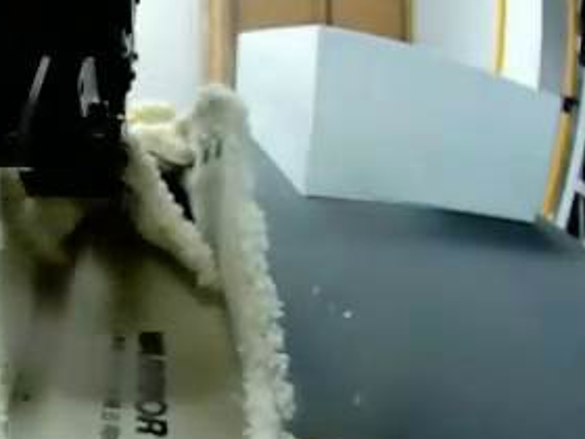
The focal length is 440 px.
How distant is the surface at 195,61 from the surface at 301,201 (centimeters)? 126.4
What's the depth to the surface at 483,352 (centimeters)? 20.9
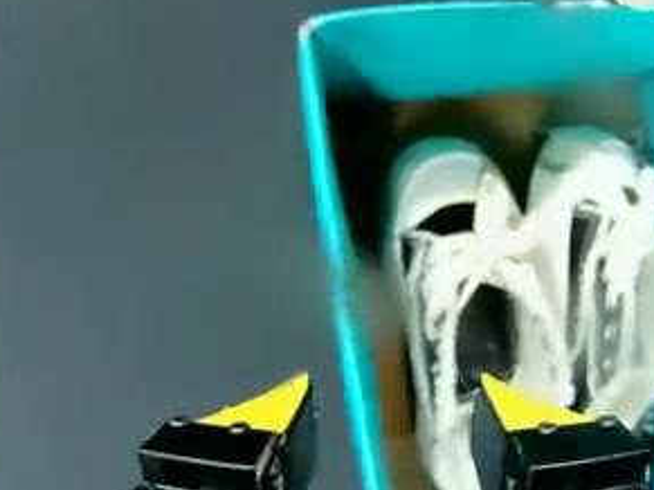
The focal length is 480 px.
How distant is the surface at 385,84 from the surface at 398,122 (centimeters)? 5.1
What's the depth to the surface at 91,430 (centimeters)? 33.9
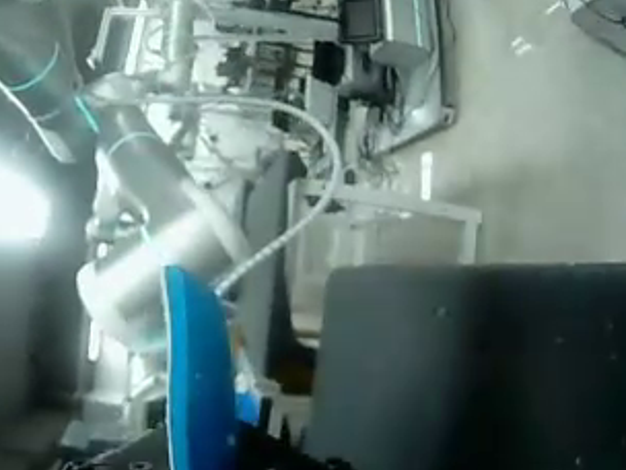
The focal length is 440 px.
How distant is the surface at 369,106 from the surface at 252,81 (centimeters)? 175.1
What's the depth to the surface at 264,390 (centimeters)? 135.8
